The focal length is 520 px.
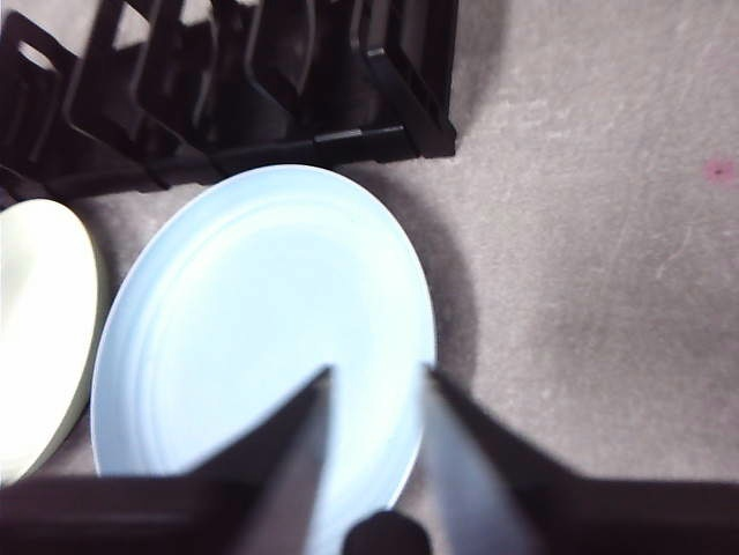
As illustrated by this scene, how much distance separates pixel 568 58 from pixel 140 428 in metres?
0.29

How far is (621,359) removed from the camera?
19.7 cm

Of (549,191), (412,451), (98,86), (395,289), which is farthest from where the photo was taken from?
(98,86)

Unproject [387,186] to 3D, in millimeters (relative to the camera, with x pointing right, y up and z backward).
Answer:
(5, 46, -271)

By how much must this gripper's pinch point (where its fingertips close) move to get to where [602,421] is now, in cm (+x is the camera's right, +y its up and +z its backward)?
(8.3, -2.8, -6.1)

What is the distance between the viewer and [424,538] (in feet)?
0.39

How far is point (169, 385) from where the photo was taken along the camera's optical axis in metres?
0.30

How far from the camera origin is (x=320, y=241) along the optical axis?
10.96 inches

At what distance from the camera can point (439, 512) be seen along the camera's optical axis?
0.21 m

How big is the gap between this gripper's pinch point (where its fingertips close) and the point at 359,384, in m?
0.11

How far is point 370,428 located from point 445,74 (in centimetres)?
17.5

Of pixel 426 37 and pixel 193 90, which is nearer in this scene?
pixel 426 37

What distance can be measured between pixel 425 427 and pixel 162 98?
0.767ft

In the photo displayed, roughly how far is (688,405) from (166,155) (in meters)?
0.30

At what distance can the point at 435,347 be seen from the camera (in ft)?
0.77

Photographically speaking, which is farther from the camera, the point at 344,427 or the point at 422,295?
the point at 344,427

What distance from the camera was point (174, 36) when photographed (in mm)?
279

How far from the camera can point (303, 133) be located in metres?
0.27

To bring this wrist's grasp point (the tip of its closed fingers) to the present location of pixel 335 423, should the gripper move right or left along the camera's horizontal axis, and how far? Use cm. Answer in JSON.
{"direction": "left", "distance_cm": 2.0}

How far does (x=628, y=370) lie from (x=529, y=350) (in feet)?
0.12

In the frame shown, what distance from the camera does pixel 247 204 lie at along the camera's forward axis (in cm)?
29.7

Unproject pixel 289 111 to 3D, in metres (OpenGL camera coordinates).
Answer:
(-0.043, 0.080, -0.253)

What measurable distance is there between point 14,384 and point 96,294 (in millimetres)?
107

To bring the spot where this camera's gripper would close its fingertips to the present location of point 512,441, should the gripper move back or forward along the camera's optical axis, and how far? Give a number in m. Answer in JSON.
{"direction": "back", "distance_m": 0.042}

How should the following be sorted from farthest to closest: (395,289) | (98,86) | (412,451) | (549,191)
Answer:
(98,86) → (395,289) → (549,191) → (412,451)

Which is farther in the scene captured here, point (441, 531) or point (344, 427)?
point (344, 427)

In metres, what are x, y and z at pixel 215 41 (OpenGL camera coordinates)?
(-0.100, 0.144, -0.320)
